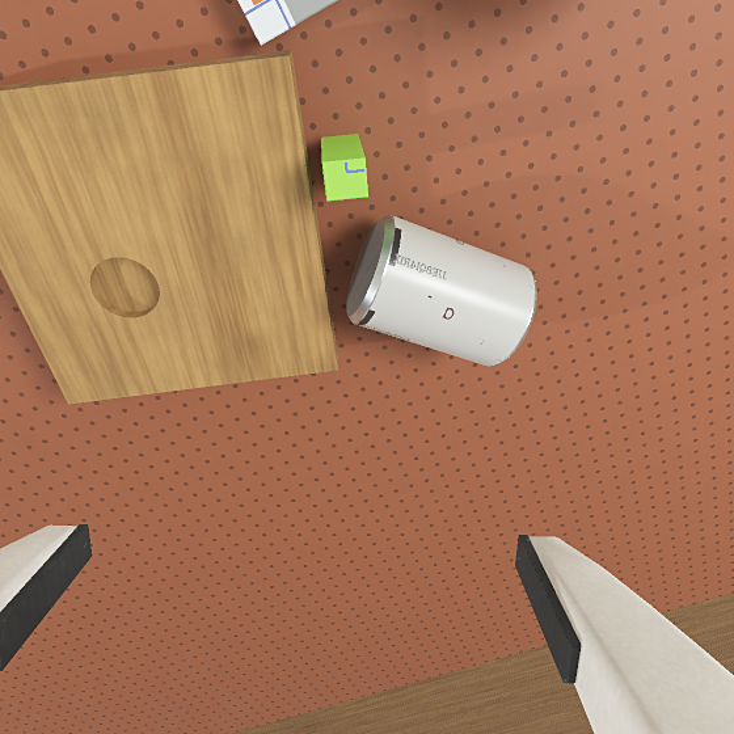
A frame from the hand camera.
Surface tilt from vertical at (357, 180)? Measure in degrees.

90

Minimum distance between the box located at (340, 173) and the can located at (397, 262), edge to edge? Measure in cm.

2.7

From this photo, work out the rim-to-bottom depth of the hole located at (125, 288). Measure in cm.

0.9

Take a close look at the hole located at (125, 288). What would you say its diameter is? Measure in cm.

4.3

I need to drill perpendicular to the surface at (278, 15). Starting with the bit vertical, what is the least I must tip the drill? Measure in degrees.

0

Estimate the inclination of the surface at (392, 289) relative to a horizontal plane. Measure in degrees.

10

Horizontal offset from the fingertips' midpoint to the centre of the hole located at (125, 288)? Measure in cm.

14.4

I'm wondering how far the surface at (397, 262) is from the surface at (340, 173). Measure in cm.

6.2

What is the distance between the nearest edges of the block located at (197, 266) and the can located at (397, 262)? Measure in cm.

1.2

